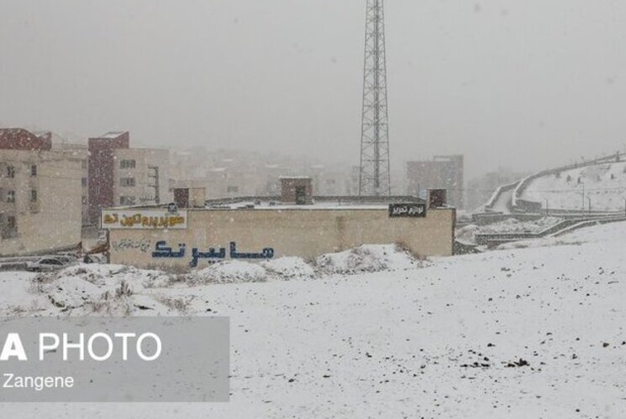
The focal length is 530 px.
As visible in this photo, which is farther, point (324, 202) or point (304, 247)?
point (324, 202)

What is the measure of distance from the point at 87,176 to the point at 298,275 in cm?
5546

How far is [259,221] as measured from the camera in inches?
1344

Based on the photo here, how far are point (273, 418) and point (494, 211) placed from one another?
218 feet

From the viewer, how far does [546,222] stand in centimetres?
5618

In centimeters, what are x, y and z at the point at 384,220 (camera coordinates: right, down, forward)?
(465, 70, 3404)

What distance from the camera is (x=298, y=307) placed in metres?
18.5

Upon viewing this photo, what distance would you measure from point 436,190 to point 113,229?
2056cm

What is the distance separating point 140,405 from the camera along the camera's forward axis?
33.6ft

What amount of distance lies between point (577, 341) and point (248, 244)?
2422cm

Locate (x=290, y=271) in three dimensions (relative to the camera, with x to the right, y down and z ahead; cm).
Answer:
(-111, 320, 2873)

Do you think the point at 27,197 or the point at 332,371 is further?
the point at 27,197

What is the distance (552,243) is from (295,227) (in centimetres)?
2044

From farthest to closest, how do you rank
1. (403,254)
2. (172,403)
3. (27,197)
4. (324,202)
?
(27,197), (324,202), (403,254), (172,403)

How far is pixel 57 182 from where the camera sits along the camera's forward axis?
6081cm

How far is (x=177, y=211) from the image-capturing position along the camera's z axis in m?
34.6

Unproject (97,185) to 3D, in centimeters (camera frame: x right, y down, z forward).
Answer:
(-2863, -349, 7586)

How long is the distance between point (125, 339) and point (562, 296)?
12.6 meters

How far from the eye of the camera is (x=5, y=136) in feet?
196

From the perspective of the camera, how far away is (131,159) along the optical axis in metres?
75.5

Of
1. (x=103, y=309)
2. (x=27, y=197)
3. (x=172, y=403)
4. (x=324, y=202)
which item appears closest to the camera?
(x=172, y=403)

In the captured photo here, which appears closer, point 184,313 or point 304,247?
point 184,313

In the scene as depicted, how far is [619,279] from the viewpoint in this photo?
16957 mm
